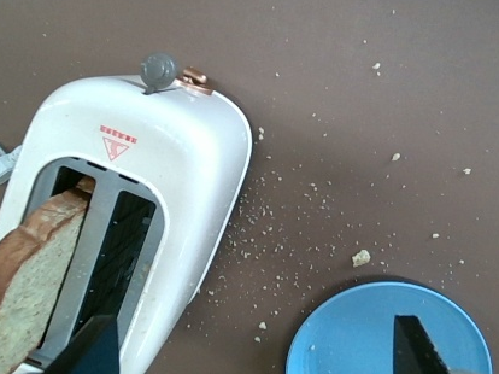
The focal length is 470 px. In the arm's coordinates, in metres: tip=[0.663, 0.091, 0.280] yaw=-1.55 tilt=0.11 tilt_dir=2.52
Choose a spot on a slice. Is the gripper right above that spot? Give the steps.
Slice: pixel (17, 294)
Spot straight below the gripper: (295, 161)
Offset right in the image ≈ -0.142 m
Offset up in the image ≈ -0.029 m
Image right, in the arm's axes = (cos(yaw), sin(yaw)) = (cos(-1.55), sin(-1.55)) = (0.021, -1.000)
Image up, in the arm's axes = (-sin(yaw), cos(yaw)) = (1.000, 0.021)
Move = offset right × image right + offset up × image up = -0.142 × (0.021, -1.000) + (-0.029) × (1.000, 0.021) = (-0.032, 0.141) m
Target = tip + move = (0.663, 0.091) + (-0.032, 0.141) = (0.631, 0.232) m
Distance to move = √((-0.032)² + 0.141²) = 0.145 m
Lined up (within 0.02 m)? 0.145 ≥ 0.02, so no
